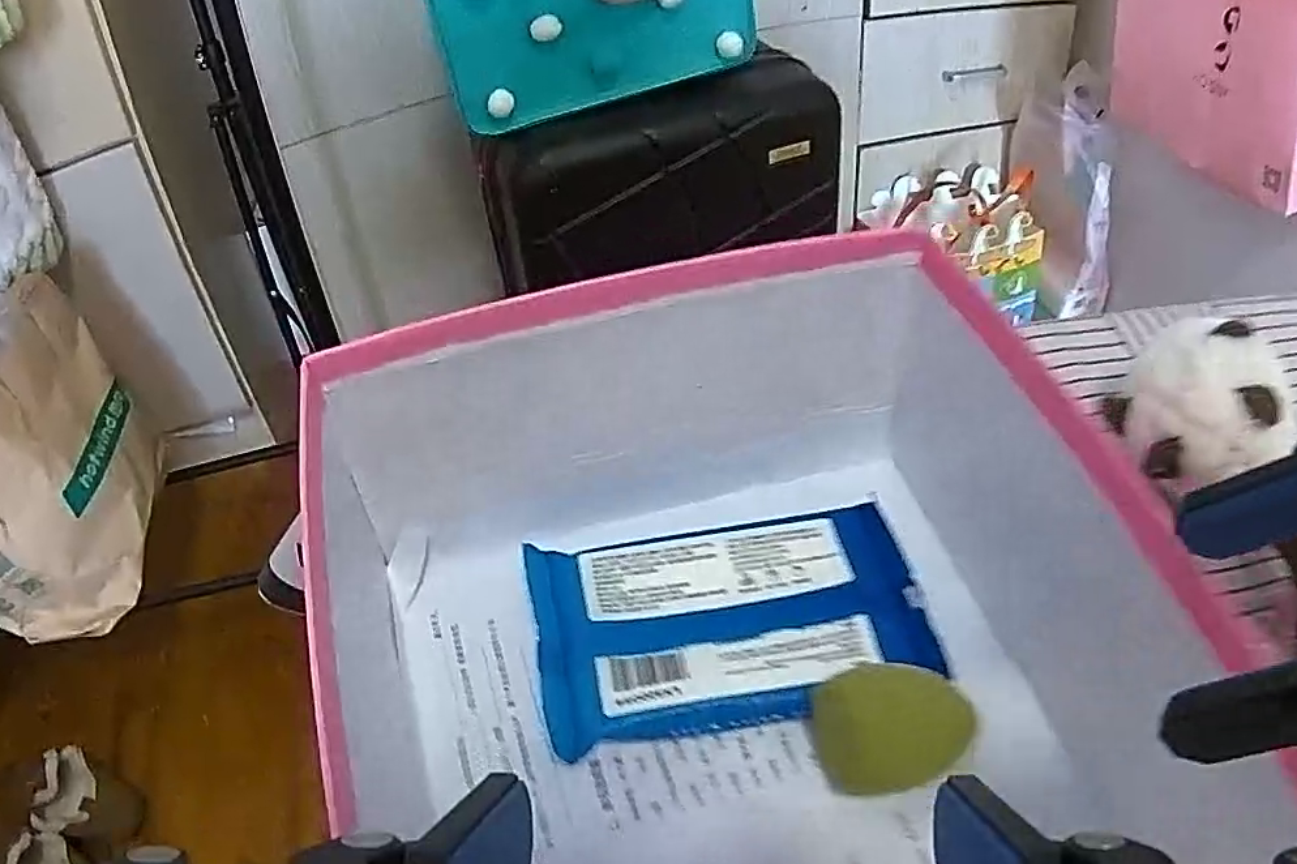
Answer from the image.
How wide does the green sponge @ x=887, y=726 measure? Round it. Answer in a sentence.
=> I'd say 0.05 metres.
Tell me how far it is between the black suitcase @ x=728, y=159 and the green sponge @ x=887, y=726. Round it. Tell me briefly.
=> roughly 0.72 metres
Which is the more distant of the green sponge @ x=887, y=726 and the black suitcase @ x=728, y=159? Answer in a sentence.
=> I'd go with the black suitcase.
